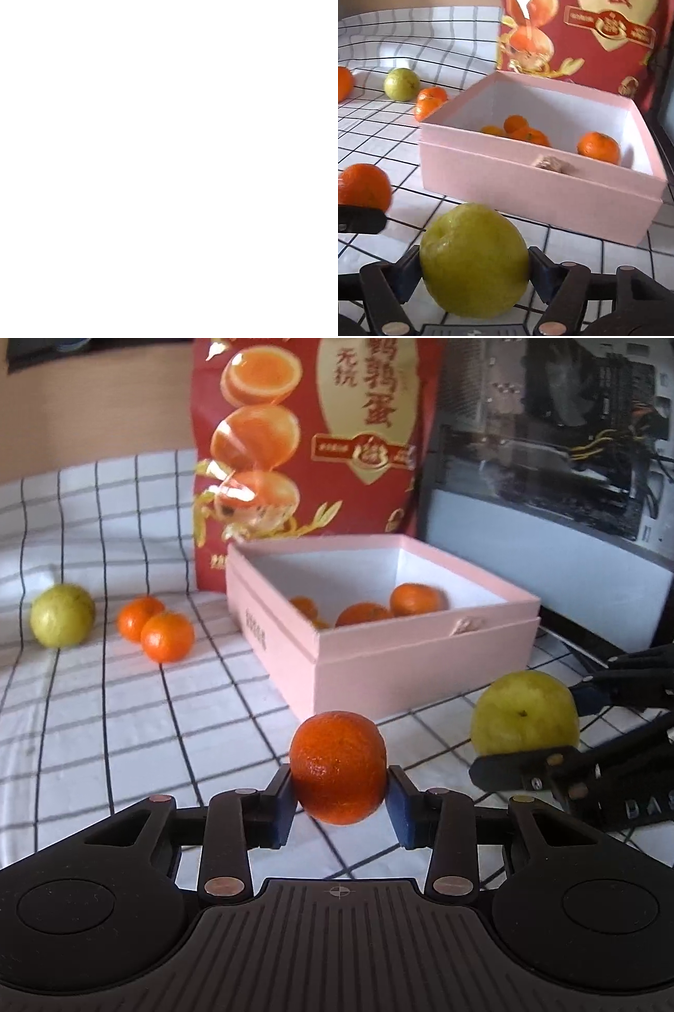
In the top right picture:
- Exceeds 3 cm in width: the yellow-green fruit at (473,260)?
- Yes
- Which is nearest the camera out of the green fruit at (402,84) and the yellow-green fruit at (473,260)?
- The yellow-green fruit
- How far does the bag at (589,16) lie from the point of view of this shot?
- 26 cm
